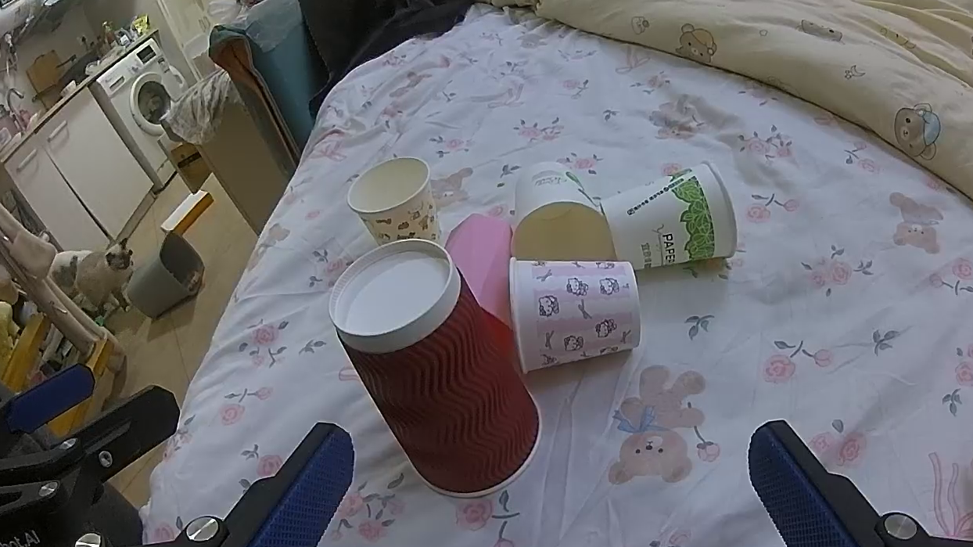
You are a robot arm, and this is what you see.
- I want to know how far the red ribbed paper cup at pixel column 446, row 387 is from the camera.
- ~20.3cm.
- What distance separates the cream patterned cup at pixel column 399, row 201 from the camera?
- ~35.3cm.
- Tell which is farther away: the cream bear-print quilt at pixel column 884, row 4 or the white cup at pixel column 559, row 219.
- The cream bear-print quilt.
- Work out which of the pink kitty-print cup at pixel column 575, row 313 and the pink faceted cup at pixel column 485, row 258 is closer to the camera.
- The pink kitty-print cup.
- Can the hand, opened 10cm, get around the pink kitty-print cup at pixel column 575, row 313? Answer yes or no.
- Yes.
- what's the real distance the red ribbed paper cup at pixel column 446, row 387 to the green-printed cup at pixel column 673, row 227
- ~18.1cm.
